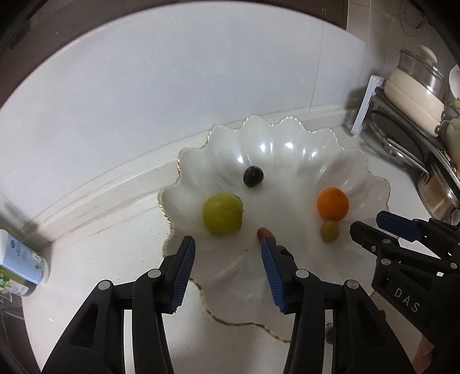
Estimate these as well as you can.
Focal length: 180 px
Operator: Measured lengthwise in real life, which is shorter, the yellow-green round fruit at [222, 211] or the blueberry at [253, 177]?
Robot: the blueberry
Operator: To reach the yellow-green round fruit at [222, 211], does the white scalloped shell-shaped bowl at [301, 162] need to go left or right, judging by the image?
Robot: left
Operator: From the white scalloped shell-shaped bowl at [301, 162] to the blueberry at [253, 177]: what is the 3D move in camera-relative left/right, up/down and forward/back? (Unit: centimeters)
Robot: 8.0 cm to the left, then 2.6 cm down, then 1.9 cm back
